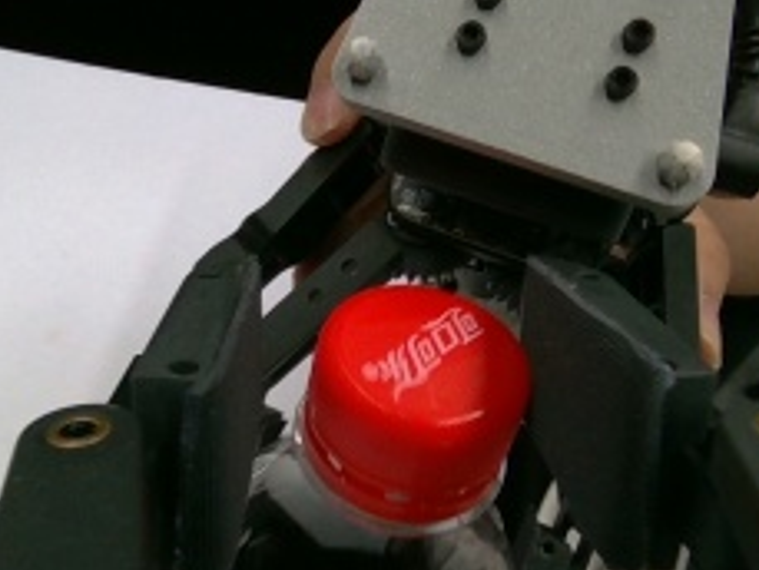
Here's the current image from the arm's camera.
**Question:** Quick check: the red cap wider than 16 millimeters?
a: No b: Yes
**Answer:** b

**Question:** Give the depth of the red cap relative to the camera.
a: 102 millimeters b: 25 millimeters c: 204 millimeters d: 51 millimeters
**Answer:** a

